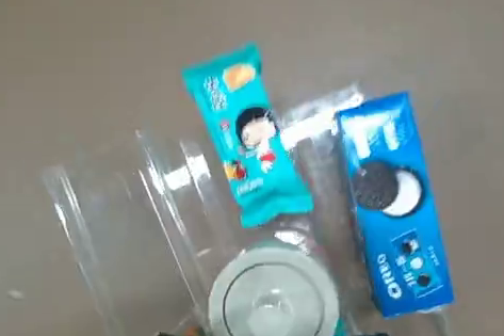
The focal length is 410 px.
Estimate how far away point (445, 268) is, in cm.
33.4
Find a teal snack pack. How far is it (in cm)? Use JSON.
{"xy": [225, 85], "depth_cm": 28.8}
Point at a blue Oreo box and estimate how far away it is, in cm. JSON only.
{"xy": [393, 197], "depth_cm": 33.1}
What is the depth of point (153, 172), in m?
0.415
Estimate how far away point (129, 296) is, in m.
0.426
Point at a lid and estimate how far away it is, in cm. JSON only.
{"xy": [274, 296], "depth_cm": 24.6}
